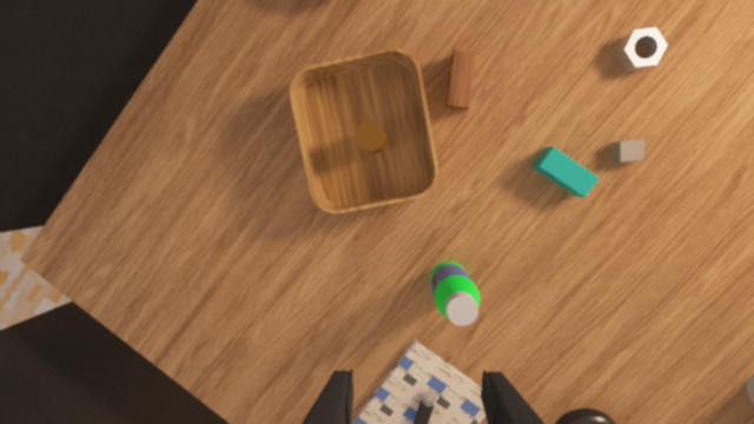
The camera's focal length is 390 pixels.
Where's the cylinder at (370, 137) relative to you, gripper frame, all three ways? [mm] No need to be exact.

30 left, 39 up and 290 forward

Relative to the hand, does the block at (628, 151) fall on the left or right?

right

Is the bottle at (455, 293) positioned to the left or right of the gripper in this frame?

right

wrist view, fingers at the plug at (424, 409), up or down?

down

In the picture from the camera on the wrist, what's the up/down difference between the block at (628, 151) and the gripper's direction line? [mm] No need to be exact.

18 up

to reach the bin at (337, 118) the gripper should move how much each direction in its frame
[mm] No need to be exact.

72 left, 48 up and 360 forward

